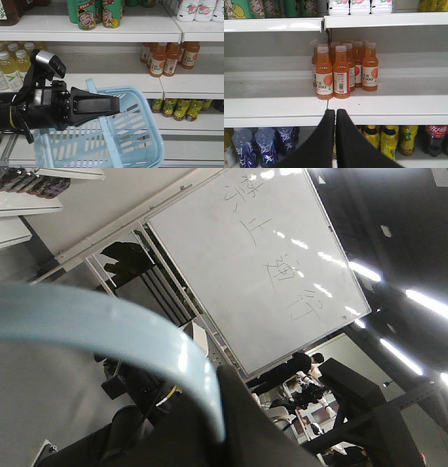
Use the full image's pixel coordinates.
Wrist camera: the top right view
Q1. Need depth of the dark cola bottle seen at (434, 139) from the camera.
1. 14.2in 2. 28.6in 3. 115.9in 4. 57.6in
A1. 2

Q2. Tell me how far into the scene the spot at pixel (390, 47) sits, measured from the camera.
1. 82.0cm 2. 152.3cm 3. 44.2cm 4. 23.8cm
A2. 1

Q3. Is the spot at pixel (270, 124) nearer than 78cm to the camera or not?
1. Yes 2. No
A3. 1

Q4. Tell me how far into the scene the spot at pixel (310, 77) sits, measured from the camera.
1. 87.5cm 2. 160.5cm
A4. 1

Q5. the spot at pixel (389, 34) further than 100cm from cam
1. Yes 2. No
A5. 2

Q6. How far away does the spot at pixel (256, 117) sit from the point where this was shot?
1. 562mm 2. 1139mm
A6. 1

